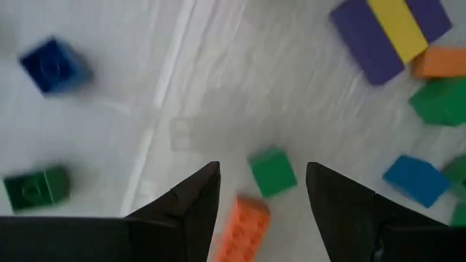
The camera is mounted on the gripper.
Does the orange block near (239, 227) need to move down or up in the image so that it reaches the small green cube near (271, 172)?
Up.
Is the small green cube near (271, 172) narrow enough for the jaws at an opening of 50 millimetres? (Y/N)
Y.
